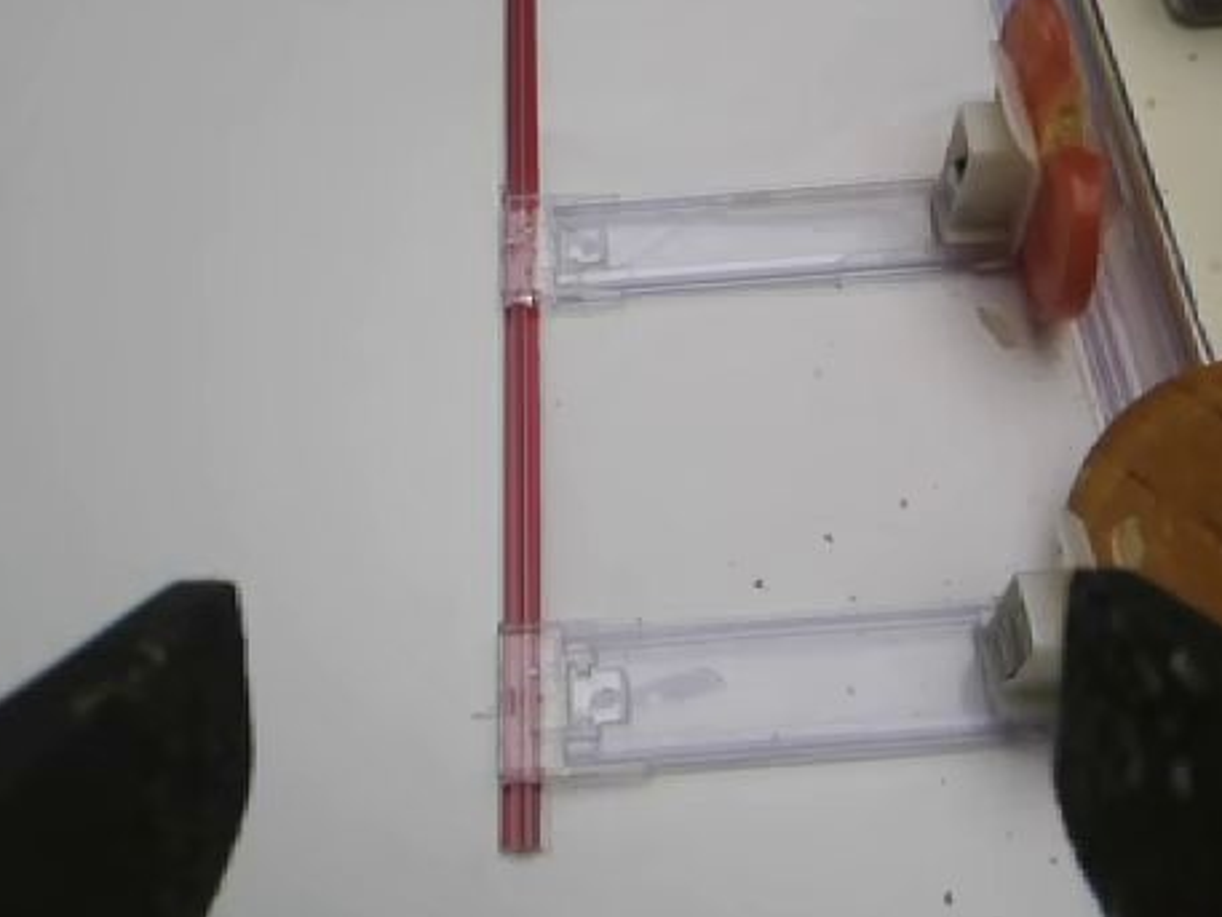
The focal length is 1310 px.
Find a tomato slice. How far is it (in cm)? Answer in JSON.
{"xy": [1060, 239], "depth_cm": 33.9}
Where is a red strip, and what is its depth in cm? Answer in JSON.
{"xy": [520, 798], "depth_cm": 31.9}
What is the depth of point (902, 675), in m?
0.330
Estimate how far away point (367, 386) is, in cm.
38.0
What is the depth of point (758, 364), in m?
0.378
